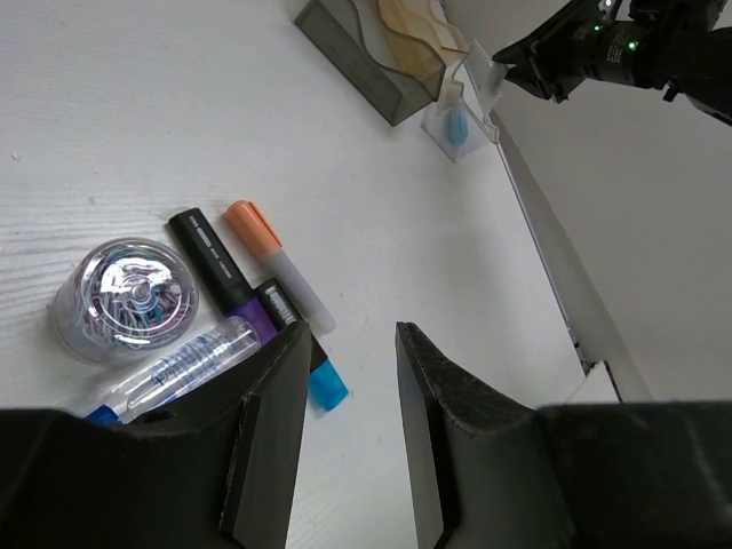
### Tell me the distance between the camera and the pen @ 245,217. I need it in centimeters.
Maybe 32.3 centimetres.

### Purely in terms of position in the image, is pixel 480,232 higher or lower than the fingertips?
In the image, pixel 480,232 appears higher than the fingertips.

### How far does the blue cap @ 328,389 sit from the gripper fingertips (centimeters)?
The gap is 19.0 centimetres.

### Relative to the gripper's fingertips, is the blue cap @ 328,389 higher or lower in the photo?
In the photo, the blue cap @ 328,389 appears lower than the gripper's fingertips.

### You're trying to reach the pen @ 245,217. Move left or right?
That's left.

